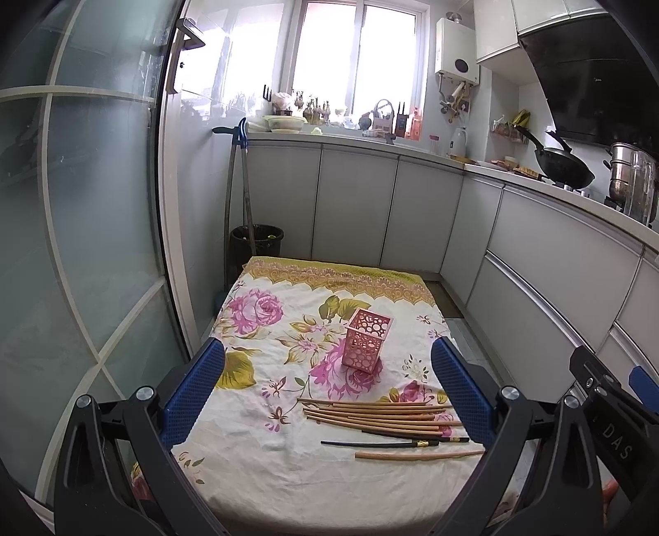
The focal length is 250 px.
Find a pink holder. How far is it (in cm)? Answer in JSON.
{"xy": [365, 344], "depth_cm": 46.0}
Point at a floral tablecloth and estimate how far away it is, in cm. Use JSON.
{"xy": [264, 466], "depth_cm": 28.0}
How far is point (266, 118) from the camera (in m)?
1.241
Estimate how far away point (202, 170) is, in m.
0.782
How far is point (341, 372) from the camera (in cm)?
48.2
